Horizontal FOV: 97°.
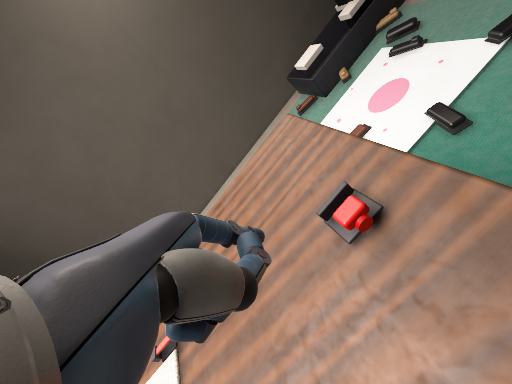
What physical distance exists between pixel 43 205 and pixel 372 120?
2683mm

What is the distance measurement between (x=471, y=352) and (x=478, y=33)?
1.67 meters

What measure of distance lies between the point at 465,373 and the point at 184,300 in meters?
0.34

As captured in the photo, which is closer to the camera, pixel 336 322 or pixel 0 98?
pixel 336 322

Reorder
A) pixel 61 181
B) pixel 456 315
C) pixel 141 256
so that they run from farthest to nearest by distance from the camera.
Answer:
pixel 61 181 > pixel 456 315 > pixel 141 256

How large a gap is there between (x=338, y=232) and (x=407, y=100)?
50.17 inches

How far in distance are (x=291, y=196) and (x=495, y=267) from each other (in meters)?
0.36

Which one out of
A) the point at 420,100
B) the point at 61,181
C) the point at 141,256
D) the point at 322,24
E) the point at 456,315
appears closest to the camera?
the point at 141,256

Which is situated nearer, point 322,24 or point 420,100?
point 420,100

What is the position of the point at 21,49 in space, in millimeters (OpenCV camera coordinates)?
(-1566, -952, 1517)

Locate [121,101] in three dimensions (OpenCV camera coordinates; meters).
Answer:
(-1.090, -0.734, 1.841)

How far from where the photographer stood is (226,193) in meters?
0.81

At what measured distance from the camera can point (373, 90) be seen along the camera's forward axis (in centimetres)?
151.5

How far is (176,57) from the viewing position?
1.84 meters

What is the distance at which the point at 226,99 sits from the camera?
2.13 metres

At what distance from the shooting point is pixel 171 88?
1.93 m

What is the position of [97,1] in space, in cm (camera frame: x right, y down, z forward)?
(-107.8, -129.6, 154.5)

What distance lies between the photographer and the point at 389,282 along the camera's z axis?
328mm

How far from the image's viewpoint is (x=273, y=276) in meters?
0.48

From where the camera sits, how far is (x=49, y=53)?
157.3 centimetres

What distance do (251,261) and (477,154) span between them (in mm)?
1250

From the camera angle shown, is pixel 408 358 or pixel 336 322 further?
pixel 336 322

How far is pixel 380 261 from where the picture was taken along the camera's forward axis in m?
0.35
